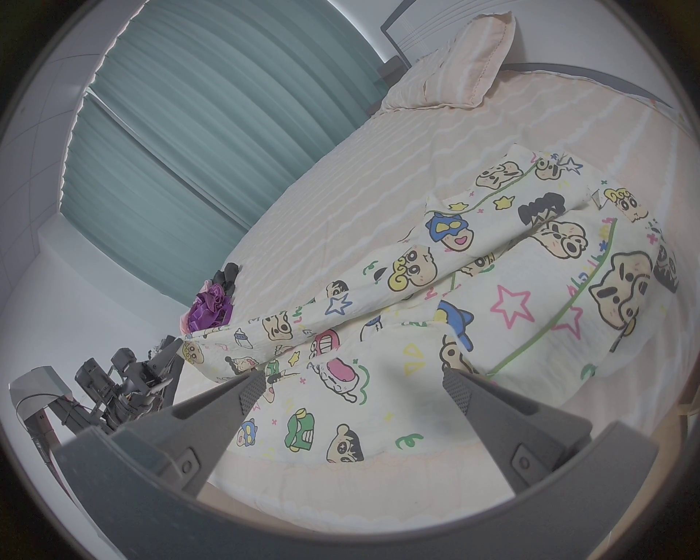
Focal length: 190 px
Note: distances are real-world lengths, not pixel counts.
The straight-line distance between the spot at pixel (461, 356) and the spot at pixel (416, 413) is 4.8 cm.
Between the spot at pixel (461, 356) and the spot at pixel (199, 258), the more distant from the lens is the spot at pixel (199, 258).
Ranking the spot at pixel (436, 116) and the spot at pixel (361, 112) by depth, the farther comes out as the spot at pixel (361, 112).
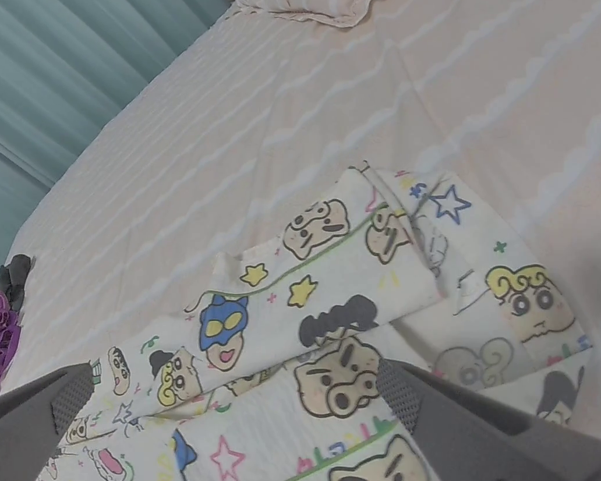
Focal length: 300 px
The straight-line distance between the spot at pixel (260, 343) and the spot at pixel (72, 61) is 159.5 cm.
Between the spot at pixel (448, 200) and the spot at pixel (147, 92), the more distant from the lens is the spot at pixel (147, 92).
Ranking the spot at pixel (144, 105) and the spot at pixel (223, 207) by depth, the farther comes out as the spot at pixel (144, 105).
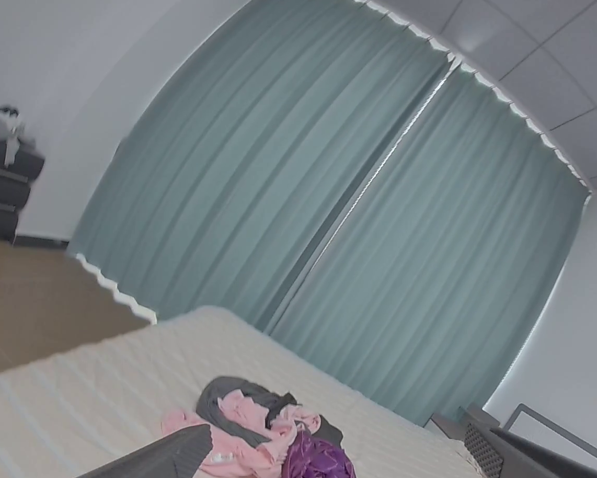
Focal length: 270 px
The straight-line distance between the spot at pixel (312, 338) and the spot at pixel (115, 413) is 132.5 cm.
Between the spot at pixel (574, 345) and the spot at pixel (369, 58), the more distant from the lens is the spot at pixel (369, 58).
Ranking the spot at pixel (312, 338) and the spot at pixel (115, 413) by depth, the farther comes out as the spot at pixel (312, 338).
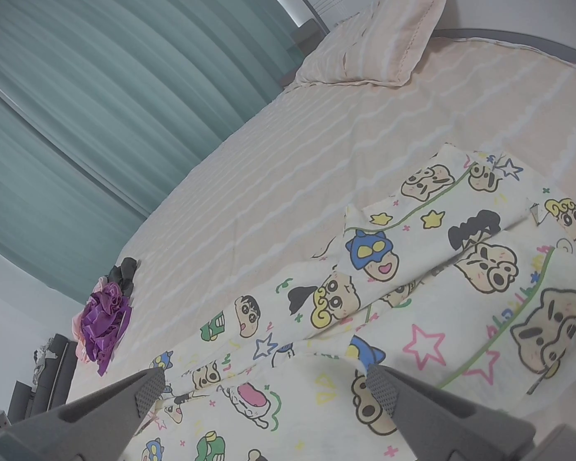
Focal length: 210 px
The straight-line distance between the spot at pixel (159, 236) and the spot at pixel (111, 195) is 107.9 cm.
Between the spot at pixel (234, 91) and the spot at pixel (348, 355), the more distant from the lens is the spot at pixel (234, 91).
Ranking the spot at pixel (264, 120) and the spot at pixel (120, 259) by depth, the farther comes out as the spot at pixel (120, 259).
